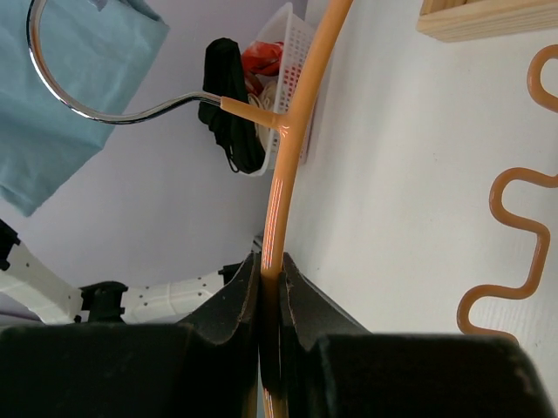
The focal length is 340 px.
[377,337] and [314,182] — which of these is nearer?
[377,337]

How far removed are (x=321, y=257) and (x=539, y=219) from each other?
37.8 cm

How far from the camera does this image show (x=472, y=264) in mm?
349

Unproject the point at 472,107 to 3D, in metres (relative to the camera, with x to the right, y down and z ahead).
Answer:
(0.213, -0.115, 0.372)

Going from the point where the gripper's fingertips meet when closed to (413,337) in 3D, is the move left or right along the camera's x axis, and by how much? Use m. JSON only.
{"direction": "right", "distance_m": 0.017}

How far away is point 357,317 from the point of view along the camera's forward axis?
510 mm

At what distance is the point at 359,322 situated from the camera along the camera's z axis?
505 millimetres

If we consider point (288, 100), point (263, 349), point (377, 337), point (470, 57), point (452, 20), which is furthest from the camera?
point (288, 100)

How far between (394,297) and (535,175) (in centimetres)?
21.7

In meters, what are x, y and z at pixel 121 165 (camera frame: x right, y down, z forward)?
(-0.390, -0.116, 0.842)

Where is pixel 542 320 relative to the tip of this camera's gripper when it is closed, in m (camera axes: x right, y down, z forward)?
(0.225, 0.071, 0.134)

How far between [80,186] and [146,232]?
0.629ft

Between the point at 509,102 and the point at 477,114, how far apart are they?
0.04m

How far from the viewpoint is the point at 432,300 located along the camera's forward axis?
15.30 inches

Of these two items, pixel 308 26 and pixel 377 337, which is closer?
pixel 377 337

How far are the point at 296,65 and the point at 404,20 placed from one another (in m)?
0.23

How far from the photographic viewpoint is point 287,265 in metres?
0.13

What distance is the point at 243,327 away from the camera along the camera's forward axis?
7.6cm

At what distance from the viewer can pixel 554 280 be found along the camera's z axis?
0.28m

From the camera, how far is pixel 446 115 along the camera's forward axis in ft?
1.32

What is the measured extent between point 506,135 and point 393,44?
0.849 feet

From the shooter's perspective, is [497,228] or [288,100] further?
[288,100]

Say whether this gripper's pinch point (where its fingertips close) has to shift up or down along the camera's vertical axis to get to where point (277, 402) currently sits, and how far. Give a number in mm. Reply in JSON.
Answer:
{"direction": "down", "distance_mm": 39}

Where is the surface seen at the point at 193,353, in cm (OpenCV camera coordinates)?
(-1.0, 1.7, 4.0)

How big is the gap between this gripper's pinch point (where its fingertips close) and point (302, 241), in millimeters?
564

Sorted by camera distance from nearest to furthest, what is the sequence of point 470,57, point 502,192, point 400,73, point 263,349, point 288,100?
point 263,349
point 502,192
point 470,57
point 400,73
point 288,100

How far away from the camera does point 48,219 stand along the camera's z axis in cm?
80.8
